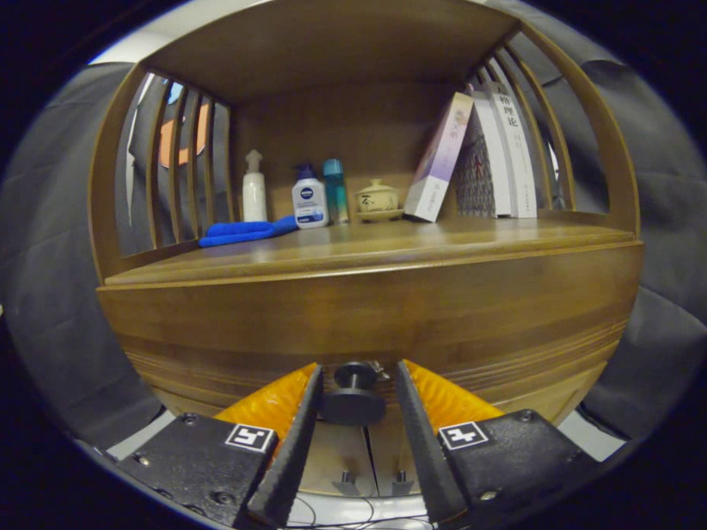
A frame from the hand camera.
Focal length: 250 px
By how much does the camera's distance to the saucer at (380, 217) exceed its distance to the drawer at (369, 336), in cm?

26.8 cm.

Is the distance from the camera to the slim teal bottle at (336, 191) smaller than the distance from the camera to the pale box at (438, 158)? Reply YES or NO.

NO.

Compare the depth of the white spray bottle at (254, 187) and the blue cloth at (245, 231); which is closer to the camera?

The blue cloth.

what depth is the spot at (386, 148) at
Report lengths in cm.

43.7 cm.

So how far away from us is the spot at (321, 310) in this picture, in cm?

13.3 cm.

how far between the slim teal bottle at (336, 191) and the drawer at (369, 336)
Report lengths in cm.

37.0 cm.

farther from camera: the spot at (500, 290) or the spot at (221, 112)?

The spot at (221, 112).

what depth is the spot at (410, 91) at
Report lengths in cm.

38.9 cm.

